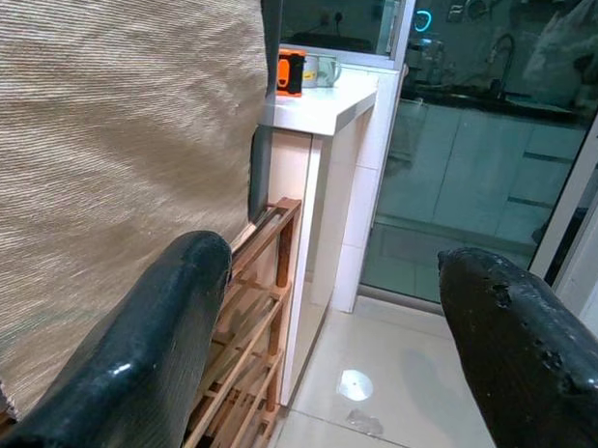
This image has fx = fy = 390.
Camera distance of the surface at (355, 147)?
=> 1.014 meters
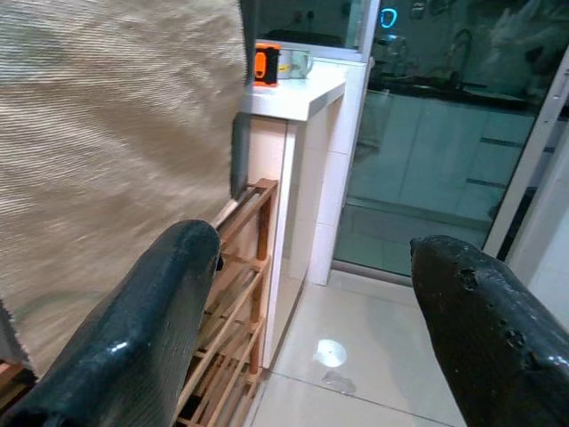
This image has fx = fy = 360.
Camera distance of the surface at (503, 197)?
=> 1.231 meters
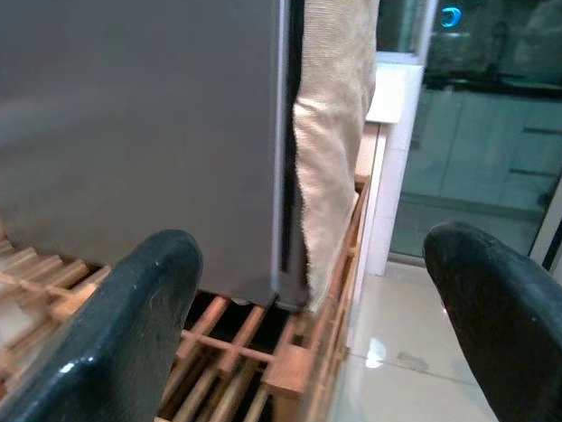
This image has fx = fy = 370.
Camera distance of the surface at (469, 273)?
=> 0.080 meters
